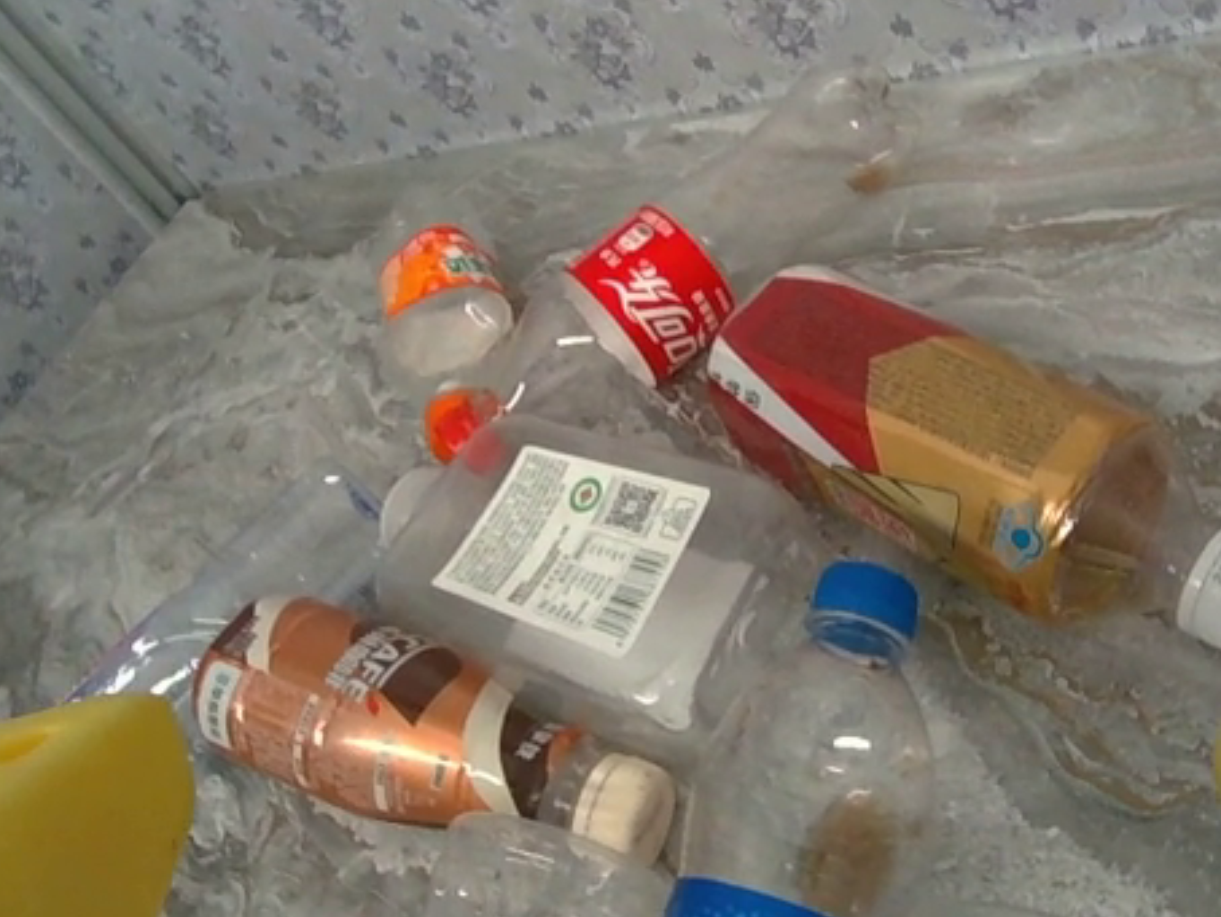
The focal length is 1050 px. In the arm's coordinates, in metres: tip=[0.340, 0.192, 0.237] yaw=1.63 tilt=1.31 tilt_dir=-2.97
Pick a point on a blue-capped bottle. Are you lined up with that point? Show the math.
Blue-capped bottle: at (829, 754)
Where the gripper would land, going straight down: below the picture
Offset right in the picture ≈ -0.045 m
Offset up in the picture ≈ 0.106 m
Picture right, in the arm's axes = (cos(yaw), sin(yaw)) = (cos(1.63), sin(1.63)) = (-0.059, 0.998)
Picture up, in the arm's axes = (-sin(yaw), cos(yaw)) = (-0.998, -0.059)
Move = offset right × picture right + offset up × picture up = -0.045 × (-0.059, 0.998) + 0.106 × (-0.998, -0.059) = (-0.103, -0.051) m
Target = tip + move = (0.340, 0.192) + (-0.103, -0.051) = (0.237, 0.141) m
Length of the move = √((-0.103)² + (-0.051)²) = 0.115 m
Lined up (within 0.02 m)? 0.115 ≥ 0.02, so no
